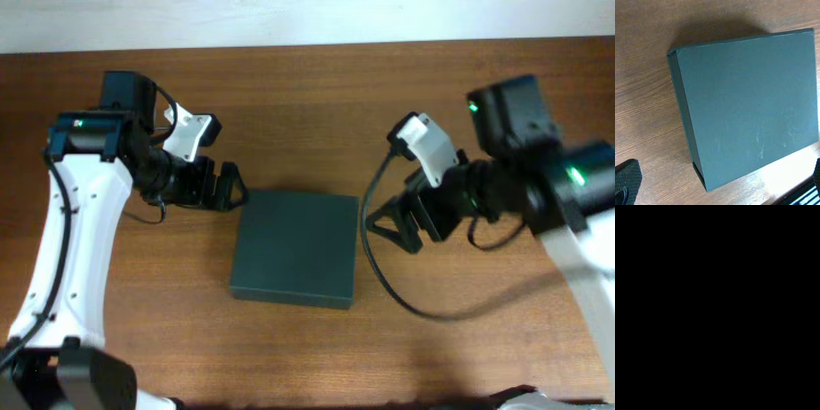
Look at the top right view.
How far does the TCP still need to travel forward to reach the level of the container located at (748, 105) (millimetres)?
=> Roughly 143 millimetres
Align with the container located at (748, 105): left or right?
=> Right
